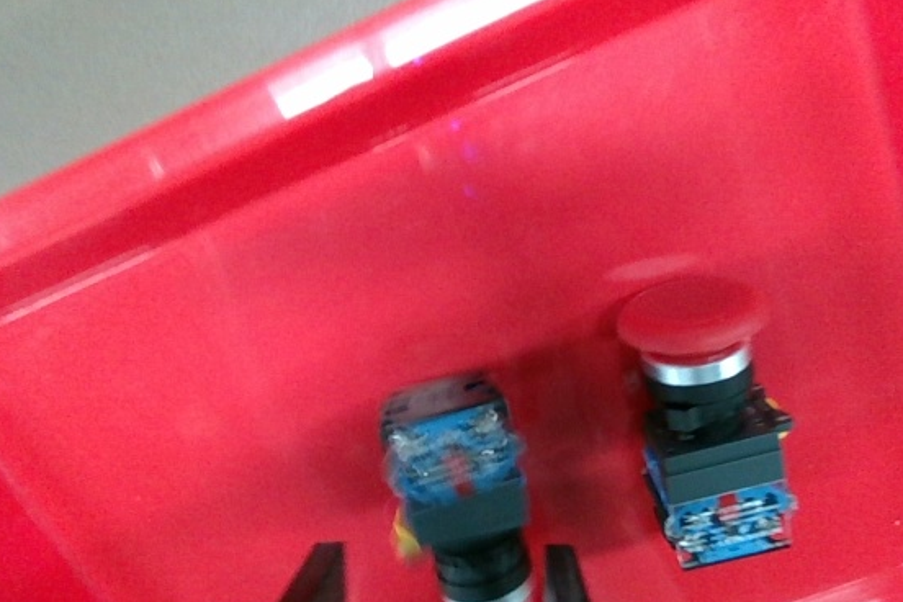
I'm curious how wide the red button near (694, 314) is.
Around 4.1 cm
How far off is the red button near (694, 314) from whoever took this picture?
Around 17.0 cm
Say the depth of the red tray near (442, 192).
Around 17.3 cm
